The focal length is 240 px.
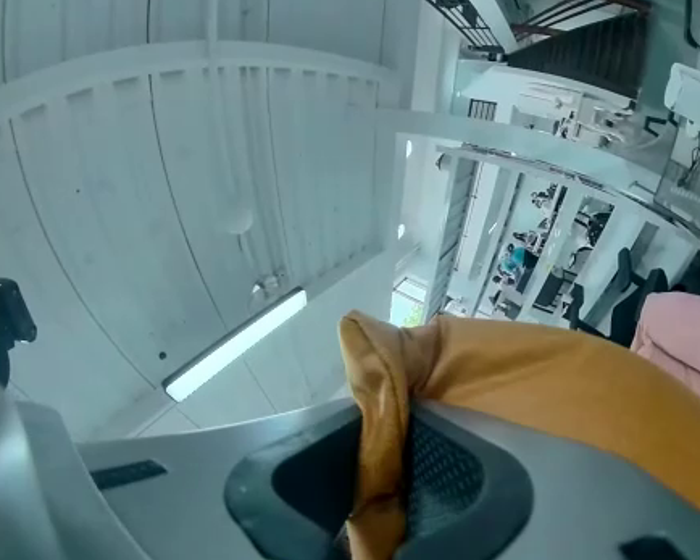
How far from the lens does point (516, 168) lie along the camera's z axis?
1.233m

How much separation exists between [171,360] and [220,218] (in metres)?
1.118

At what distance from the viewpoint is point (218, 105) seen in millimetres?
1242

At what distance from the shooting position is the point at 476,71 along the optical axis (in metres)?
5.772

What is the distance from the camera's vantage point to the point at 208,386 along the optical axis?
2.014 metres

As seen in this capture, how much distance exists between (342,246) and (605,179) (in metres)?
2.502

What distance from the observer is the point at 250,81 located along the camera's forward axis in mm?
1289

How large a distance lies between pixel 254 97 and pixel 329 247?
153.5cm

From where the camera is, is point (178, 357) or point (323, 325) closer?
point (178, 357)

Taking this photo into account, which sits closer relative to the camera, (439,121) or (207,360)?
(207,360)

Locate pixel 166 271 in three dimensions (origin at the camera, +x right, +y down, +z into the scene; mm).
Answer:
(-1193, -49, 1440)

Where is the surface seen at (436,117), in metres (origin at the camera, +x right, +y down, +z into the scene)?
(0.716, -1.452, 1.815)

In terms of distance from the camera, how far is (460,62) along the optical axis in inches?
235.02

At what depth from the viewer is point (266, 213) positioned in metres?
1.856

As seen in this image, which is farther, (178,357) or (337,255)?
(337,255)

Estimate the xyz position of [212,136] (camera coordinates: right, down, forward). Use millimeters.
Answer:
(-873, -864, 1309)

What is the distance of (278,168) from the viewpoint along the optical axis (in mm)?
1754

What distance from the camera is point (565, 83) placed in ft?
6.373

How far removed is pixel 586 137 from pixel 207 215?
5523 millimetres

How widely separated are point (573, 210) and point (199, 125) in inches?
92.61

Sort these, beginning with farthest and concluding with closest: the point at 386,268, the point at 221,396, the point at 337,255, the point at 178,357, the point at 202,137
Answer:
the point at 386,268 > the point at 337,255 > the point at 221,396 > the point at 178,357 > the point at 202,137

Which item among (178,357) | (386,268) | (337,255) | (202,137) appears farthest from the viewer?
(386,268)

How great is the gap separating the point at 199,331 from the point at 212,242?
0.698 m
